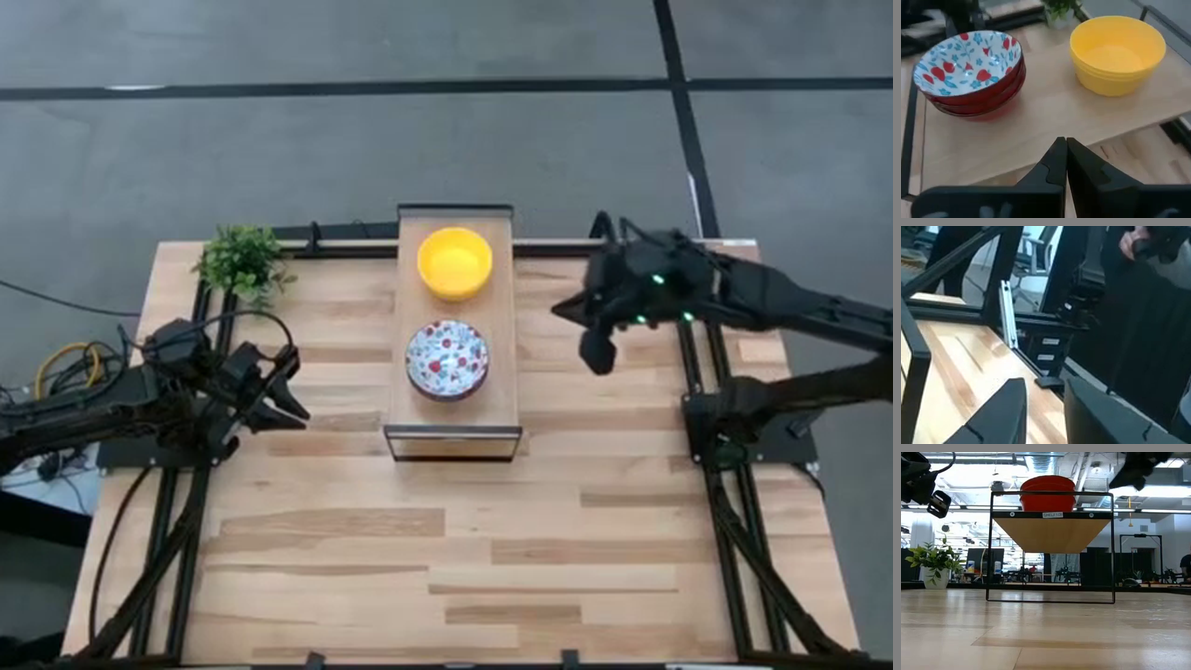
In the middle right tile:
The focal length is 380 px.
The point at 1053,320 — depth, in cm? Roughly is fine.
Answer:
It's roughly 95cm from the lens.
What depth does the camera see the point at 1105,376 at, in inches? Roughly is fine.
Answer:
That's 112in.
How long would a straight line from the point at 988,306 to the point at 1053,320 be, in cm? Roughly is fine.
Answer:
Estimated: 20cm.
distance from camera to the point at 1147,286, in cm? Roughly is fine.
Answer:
It's 256cm away.
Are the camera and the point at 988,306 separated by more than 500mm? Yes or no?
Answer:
Yes
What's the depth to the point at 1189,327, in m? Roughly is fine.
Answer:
Looks like 2.32m.
